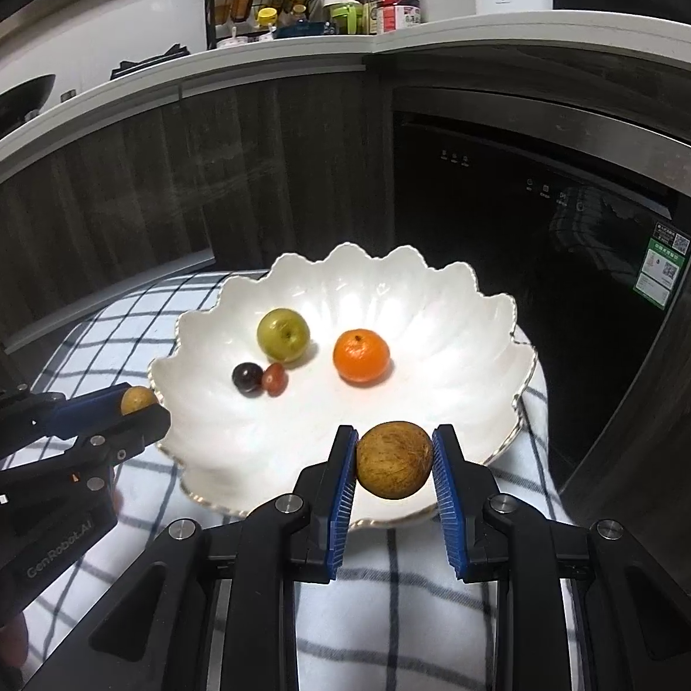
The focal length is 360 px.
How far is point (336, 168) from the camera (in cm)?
68.6
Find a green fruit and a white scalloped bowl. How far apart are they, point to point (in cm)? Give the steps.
Green fruit: pixel (283, 334), depth ≈ 29.8 cm
White scalloped bowl: pixel (462, 369), depth ≈ 29.0 cm
Gap across the image ≈ 15.3 cm
Depth gap = 29.8 - 29.0 = 0.8 cm
Straight-line distance = √(gap across the image² + depth gap²) = √(15.3² + 0.8²) = 15.3 cm
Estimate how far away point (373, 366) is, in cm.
28.6
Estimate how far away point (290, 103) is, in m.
0.555
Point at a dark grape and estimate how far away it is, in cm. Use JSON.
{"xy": [247, 374], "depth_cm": 28.3}
